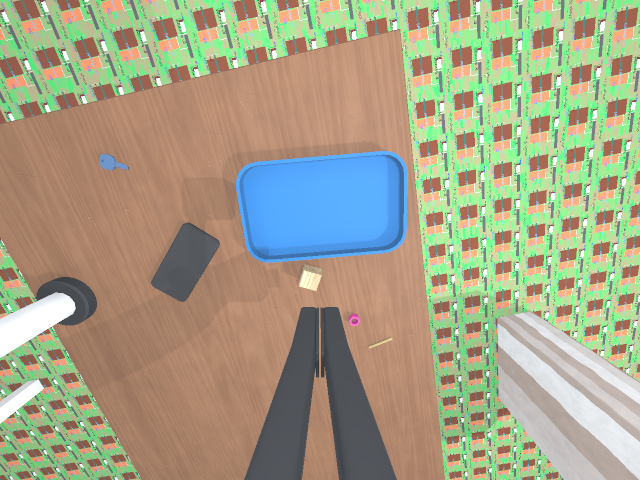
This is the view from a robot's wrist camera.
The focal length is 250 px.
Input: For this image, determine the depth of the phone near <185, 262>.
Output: 433 mm.
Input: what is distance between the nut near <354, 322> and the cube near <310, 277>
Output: 138 mm.
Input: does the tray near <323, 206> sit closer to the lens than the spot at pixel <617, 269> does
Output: Yep.
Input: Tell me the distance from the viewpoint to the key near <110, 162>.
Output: 391 mm.
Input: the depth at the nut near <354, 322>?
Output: 476 mm.
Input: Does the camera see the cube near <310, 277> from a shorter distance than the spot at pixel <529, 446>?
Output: Yep.
